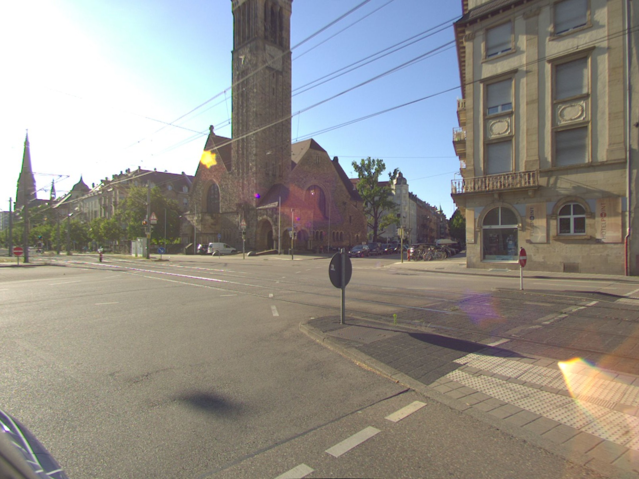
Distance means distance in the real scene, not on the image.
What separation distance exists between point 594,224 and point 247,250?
49.4 meters

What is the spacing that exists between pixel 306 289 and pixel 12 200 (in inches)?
2239

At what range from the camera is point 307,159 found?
233 ft

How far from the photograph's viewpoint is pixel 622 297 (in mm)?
11263

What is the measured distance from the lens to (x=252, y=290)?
518 inches

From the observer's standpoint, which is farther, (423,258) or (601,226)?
(423,258)

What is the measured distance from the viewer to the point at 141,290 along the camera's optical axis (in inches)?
515

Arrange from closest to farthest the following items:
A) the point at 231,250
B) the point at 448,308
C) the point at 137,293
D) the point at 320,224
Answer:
the point at 448,308
the point at 137,293
the point at 231,250
the point at 320,224

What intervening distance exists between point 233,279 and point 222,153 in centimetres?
5662

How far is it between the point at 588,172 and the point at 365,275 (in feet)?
41.9

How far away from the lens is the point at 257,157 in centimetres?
6185

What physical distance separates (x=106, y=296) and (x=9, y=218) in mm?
53663

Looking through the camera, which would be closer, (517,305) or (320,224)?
(517,305)

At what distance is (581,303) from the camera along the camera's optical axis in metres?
9.78

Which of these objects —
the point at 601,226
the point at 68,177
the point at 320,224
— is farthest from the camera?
the point at 320,224

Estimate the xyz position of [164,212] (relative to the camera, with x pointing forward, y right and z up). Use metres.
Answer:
(76.79, -29.21, 4.90)

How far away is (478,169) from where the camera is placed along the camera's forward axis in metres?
24.6

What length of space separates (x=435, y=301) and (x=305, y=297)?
3654 millimetres

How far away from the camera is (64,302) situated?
10571 millimetres

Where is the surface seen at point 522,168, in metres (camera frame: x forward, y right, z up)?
(22.65, 11.83, 4.02)

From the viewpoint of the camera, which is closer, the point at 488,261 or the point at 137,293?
the point at 137,293

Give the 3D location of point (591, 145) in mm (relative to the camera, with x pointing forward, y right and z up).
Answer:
(20080, 14167, 4764)

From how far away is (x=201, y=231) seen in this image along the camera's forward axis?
66.6m
